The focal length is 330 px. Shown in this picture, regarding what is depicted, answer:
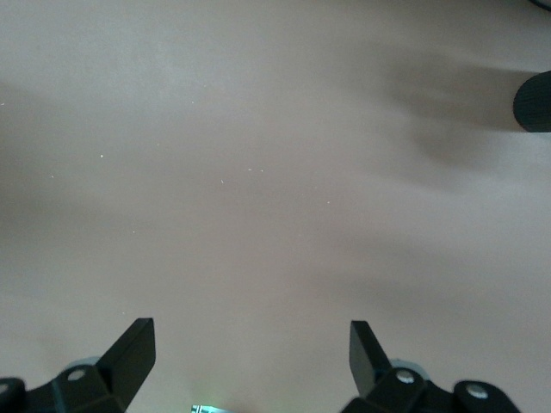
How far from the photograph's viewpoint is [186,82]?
0.558m

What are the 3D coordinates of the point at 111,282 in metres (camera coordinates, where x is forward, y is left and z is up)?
(0.640, 0.321, -0.145)

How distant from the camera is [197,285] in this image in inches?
25.05

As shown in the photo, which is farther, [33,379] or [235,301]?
[33,379]

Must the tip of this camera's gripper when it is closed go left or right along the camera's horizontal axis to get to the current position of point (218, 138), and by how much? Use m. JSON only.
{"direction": "left", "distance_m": 0.092}

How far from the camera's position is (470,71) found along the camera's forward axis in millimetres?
543

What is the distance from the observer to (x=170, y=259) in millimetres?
626

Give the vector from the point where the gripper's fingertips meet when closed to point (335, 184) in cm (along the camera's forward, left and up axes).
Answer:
(42.4, -11.2, 10.1)

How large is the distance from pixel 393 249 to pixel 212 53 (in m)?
0.465

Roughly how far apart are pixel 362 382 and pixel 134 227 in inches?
22.61

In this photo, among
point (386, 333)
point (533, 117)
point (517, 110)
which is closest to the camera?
point (533, 117)

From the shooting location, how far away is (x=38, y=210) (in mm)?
613

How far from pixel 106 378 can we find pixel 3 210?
2.221ft

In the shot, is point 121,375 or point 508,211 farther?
point 508,211

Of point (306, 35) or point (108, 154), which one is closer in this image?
point (306, 35)

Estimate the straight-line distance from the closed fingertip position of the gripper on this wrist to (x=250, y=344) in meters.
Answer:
0.542

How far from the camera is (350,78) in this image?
0.550 meters

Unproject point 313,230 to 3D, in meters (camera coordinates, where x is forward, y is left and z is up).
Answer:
(0.607, -0.066, -0.041)

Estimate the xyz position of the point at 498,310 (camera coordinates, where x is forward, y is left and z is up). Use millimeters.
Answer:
(629, -422, -195)

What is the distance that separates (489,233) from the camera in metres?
0.599

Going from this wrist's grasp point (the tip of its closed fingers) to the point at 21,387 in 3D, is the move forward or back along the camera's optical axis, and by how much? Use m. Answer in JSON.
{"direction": "back", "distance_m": 0.046}

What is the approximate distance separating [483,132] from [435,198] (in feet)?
0.440

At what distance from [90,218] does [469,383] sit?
0.655 meters

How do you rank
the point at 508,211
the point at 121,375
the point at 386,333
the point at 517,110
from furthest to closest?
1. the point at 386,333
2. the point at 508,211
3. the point at 517,110
4. the point at 121,375

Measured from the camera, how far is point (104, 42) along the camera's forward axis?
21.60 inches

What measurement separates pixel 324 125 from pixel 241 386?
1.787 feet

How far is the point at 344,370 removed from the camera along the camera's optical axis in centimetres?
66.6
